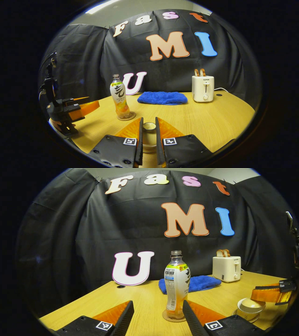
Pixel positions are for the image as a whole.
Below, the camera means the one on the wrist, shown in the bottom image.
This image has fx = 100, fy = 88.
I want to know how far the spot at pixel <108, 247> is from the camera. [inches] Roughly 28.1 inches
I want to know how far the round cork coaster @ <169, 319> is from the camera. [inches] Roughly 7.8 inches
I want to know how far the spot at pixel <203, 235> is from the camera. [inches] Roughly 26.5 inches
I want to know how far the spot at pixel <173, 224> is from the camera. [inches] Roughly 27.5 inches
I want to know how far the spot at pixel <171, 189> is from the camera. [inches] Roughly 29.0 inches
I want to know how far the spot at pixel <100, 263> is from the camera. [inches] Roughly 27.5 inches
